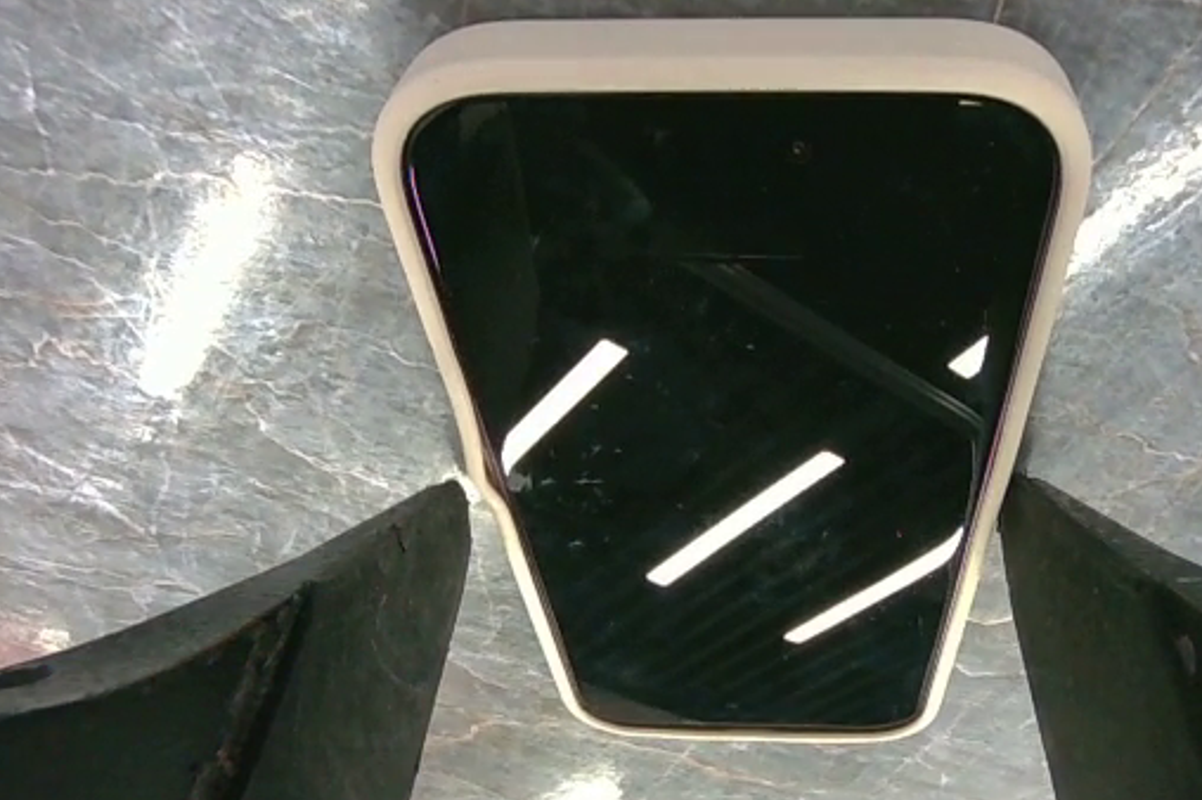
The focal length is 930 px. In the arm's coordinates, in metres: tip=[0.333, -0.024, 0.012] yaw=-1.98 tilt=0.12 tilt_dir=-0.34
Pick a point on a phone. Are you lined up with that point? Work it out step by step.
Phone: pixel (741, 386)
Spot straight below the gripper: (731, 505)
Error right in the picture: about 0.002 m
Error up in the picture: about 0.033 m
Picture right, in the arm's axes = (cos(yaw), sin(yaw)) = (cos(-1.98), sin(-1.98)) = (-0.398, -0.917)
Picture up, in the arm's axes = (-sin(yaw), cos(yaw)) = (0.917, -0.398)
Move = error right * picture right + error up * picture up = 0.002 * (-0.398, -0.917) + 0.033 * (0.917, -0.398) = (0.029, -0.015) m
Target = tip + move = (0.333, -0.024) + (0.029, -0.015) = (0.362, -0.039) m
Length of the move = sqrt(0.029^2 + (-0.015)^2) = 0.033 m
Lined up (within 0.02 m)? 0.033 >= 0.02, so no
